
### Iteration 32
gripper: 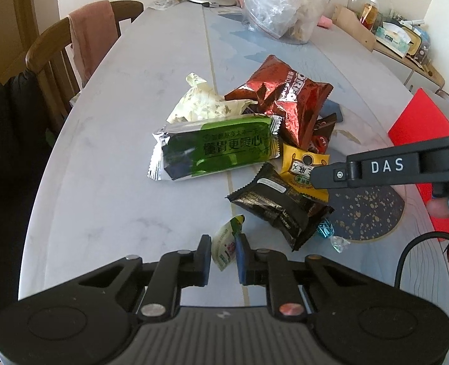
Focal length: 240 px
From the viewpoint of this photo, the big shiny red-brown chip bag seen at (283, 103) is 21.4cm away.

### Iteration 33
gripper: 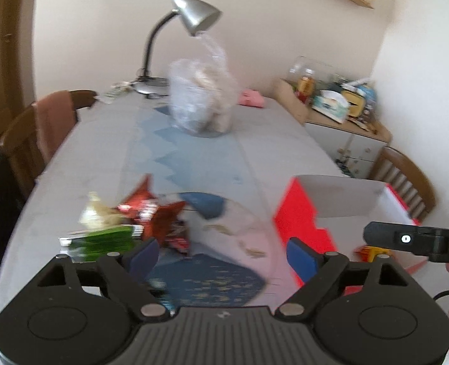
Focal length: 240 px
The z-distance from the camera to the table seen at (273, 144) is 69.9cm.
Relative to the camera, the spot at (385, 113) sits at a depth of 106.9cm.
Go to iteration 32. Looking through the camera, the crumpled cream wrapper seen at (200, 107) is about 21.6cm away.
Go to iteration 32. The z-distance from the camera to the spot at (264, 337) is 4.8cm.
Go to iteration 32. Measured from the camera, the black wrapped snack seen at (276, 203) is 18.0cm away.
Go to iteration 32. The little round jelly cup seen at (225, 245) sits 14.9cm from the camera.
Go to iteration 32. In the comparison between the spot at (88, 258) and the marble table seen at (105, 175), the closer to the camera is the spot at (88, 258).
